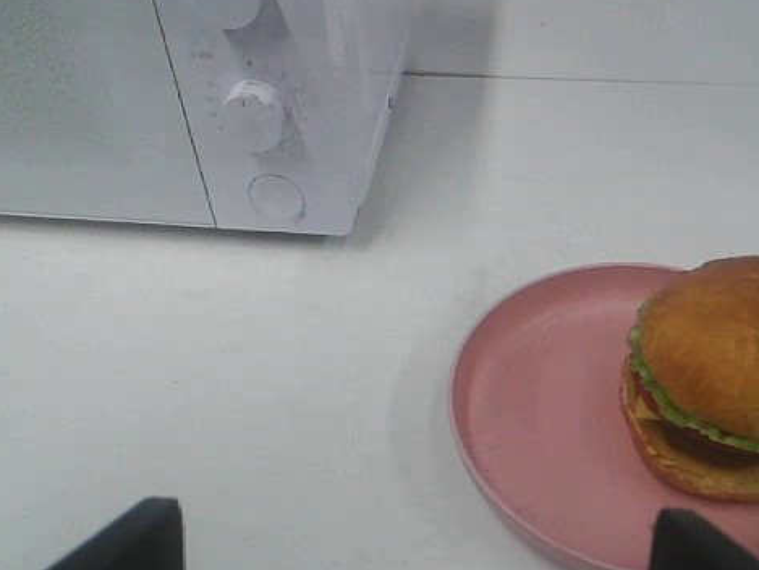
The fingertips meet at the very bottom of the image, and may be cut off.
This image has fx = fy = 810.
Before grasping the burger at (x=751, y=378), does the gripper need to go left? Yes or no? No.
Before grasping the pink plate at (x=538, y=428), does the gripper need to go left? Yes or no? No.
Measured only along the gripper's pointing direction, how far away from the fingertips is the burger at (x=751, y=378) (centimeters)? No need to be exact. Around 22 centimeters forward.
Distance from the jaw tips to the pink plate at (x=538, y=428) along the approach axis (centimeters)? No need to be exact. The pink plate at (x=538, y=428) is 28 centimeters ahead.
